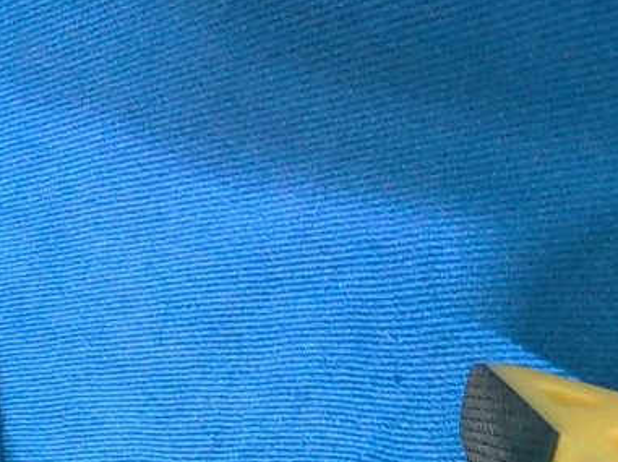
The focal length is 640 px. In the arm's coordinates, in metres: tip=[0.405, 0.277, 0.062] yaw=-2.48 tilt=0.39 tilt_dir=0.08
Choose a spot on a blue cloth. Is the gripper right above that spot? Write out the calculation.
Blue cloth: pixel (214, 101)
Spot straight below the gripper: (281, 295)
Offset right in the picture: about -0.014 m
Offset up in the picture: about 0.037 m
Picture right, in the arm's axes = (cos(yaw), sin(yaw)) = (cos(-2.48), sin(-2.48)) = (-0.789, -0.614)
Picture up, in the arm's axes = (-sin(yaw), cos(yaw)) = (0.614, -0.789)
Move = offset right * picture right + offset up * picture up = -0.014 * (-0.789, -0.614) + 0.037 * (0.614, -0.789) = (0.034, -0.021) m
Target = tip + move = (0.405, 0.277) + (0.034, -0.021) = (0.439, 0.256) m
Distance to move = sqrt(0.034^2 + (-0.021)^2) = 0.040 m
Lined up (within 0.02 m)? 0.040 >= 0.02, so no
